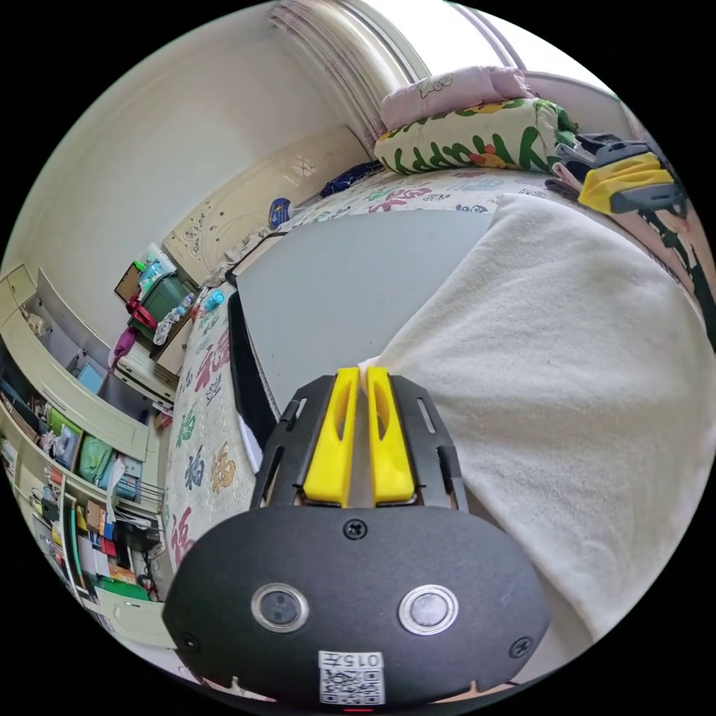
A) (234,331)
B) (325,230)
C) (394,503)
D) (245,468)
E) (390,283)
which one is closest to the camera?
(394,503)

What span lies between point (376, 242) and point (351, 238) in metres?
0.131

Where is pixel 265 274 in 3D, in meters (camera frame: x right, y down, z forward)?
(-0.372, -0.353, 0.730)

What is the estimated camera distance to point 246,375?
0.366 meters

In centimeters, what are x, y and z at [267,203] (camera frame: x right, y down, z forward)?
(-91.1, -157.9, 157.9)

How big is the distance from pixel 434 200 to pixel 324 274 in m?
0.405

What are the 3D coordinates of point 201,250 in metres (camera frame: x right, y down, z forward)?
(-1.533, -1.102, 1.501)

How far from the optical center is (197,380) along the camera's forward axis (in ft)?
1.769

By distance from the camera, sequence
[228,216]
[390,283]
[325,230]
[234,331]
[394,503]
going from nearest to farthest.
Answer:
1. [394,503]
2. [390,283]
3. [234,331]
4. [325,230]
5. [228,216]

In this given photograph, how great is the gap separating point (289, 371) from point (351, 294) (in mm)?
164

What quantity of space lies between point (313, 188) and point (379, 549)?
2.540 metres

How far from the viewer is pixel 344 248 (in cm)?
49.1

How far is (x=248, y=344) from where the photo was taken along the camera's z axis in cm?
43.6

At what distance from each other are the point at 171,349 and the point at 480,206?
212.2cm

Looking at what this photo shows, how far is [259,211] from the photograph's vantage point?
62.23 inches

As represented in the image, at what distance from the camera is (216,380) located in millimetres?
445

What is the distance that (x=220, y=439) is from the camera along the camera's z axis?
31.2 cm

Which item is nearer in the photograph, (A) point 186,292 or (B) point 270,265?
(B) point 270,265

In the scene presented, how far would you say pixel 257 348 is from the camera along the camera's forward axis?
15.54 inches

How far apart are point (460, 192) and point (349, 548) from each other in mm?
765

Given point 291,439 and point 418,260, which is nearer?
point 291,439

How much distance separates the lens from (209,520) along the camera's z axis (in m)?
0.227

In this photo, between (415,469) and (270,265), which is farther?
(270,265)
